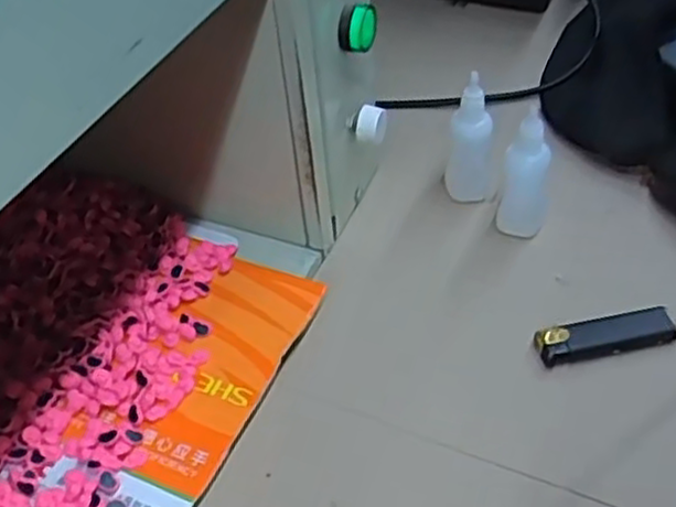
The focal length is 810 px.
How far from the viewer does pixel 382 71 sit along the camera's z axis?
837 millimetres

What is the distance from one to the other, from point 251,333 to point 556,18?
1.612 feet

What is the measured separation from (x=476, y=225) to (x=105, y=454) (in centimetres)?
30.2

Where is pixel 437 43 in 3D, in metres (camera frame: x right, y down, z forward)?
(0.101, -0.215, 0.826)

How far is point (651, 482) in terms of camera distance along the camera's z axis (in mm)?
418

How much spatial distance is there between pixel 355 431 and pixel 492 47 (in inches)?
20.23

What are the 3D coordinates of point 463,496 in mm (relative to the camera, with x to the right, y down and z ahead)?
(65, 127, 421)

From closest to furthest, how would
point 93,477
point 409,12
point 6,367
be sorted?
point 93,477, point 6,367, point 409,12

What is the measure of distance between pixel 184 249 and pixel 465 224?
0.660ft

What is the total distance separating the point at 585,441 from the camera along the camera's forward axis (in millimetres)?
440

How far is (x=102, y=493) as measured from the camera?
411 mm

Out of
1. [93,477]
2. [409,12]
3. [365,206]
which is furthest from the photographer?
[409,12]

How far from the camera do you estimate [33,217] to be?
1.768 feet

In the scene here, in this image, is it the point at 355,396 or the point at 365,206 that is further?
the point at 365,206

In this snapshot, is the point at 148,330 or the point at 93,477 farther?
the point at 148,330

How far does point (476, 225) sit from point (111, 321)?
264 mm

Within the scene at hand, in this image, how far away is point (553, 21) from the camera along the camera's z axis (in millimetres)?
794

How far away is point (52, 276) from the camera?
51.2 centimetres

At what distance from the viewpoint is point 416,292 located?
52.1 centimetres

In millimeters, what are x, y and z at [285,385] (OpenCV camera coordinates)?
(-30, 75, 459)

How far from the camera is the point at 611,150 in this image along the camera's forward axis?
0.605 metres

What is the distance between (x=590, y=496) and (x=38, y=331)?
0.327 metres
